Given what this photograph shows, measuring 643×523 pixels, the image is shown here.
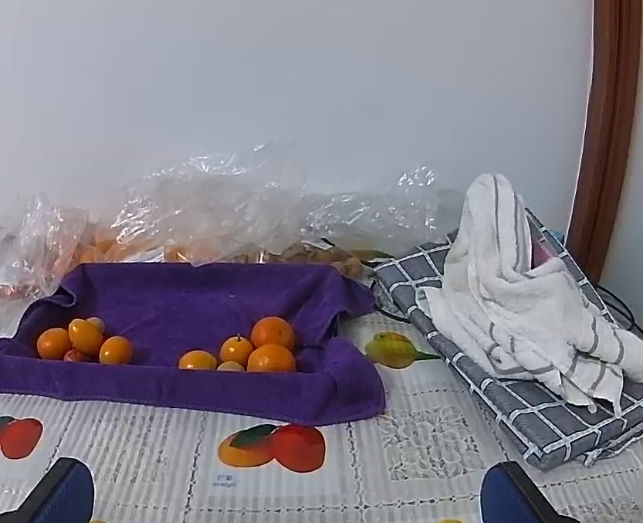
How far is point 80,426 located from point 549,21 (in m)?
0.75

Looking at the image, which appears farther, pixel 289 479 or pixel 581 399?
pixel 581 399

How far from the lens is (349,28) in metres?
0.57

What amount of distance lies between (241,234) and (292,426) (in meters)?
0.28

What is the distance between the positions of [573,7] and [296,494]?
0.71 metres

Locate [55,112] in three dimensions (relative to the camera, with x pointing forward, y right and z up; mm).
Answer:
(585, -374, 227)

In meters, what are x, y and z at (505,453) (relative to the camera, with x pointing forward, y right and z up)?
(0.341, 0.152, -0.149)

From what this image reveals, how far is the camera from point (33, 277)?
1.746 feet

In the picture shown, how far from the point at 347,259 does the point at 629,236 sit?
0.42 m

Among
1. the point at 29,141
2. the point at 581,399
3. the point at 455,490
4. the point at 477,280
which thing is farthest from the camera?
the point at 29,141

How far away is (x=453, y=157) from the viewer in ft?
2.12

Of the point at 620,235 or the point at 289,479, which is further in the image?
the point at 620,235

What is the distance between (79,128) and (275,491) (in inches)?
21.89

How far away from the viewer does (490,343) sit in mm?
411

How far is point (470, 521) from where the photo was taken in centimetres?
28.6

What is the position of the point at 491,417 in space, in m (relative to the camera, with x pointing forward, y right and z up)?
(0.375, 0.148, -0.129)

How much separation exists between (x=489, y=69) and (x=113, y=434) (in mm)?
628

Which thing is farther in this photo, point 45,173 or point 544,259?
point 45,173

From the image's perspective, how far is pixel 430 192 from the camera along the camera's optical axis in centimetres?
55.5

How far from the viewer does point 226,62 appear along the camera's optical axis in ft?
1.90

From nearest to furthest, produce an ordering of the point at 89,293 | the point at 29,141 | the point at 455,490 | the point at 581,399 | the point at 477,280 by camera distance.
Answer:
1. the point at 455,490
2. the point at 581,399
3. the point at 477,280
4. the point at 89,293
5. the point at 29,141

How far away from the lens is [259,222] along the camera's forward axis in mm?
589

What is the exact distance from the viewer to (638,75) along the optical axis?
1.743ft
